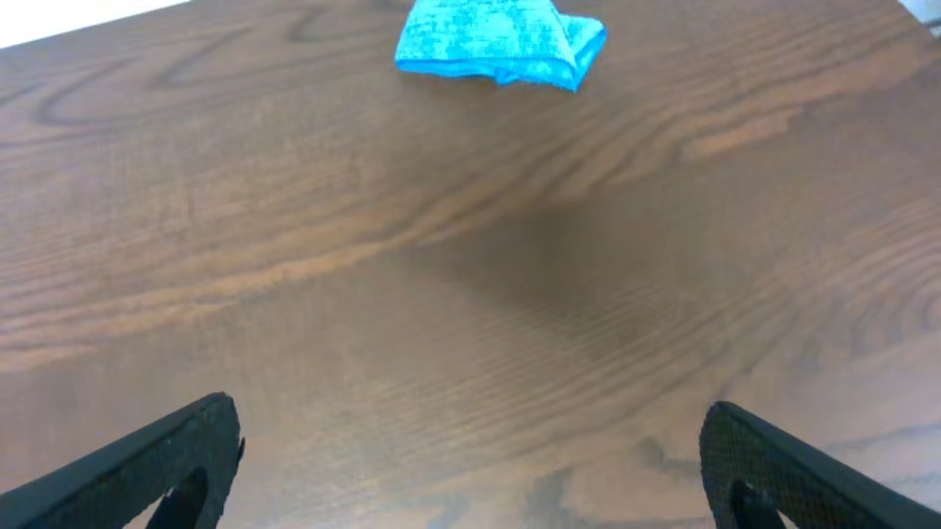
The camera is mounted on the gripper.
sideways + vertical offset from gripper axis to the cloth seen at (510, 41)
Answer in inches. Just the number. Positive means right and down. (1.3, -2.9)
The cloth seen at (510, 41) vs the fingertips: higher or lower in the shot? higher
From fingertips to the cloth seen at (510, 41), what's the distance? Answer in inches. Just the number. 14.4
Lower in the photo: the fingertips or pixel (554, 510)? pixel (554, 510)
